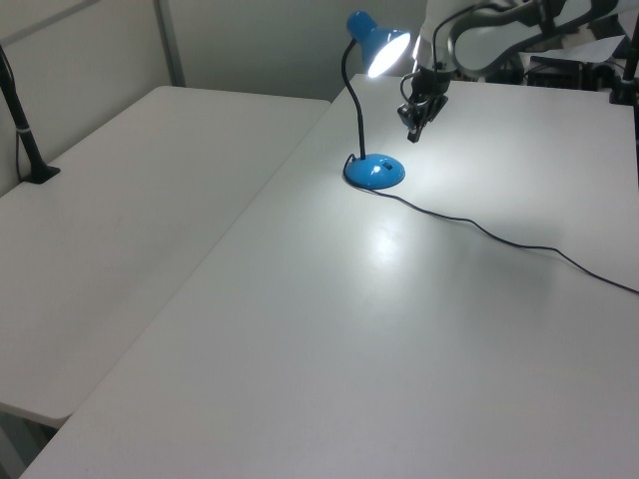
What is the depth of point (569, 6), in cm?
88.7
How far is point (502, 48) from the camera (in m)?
0.953
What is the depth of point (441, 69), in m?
1.116
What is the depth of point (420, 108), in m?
1.201
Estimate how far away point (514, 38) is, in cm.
93.9
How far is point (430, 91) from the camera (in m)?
1.156
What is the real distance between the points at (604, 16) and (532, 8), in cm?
10.2
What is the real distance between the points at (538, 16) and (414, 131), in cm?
38.2
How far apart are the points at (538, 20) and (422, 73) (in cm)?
27.6
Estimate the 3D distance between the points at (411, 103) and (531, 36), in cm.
29.8
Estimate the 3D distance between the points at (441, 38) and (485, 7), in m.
0.096
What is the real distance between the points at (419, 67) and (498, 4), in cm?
18.9
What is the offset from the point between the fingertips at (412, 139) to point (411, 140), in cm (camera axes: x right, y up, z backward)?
-0.4, -0.5, 1.5
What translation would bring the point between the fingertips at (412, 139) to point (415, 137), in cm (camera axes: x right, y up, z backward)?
0.3, 0.1, 2.0
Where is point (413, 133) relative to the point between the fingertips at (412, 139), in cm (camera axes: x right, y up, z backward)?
-0.2, 0.8, 2.8
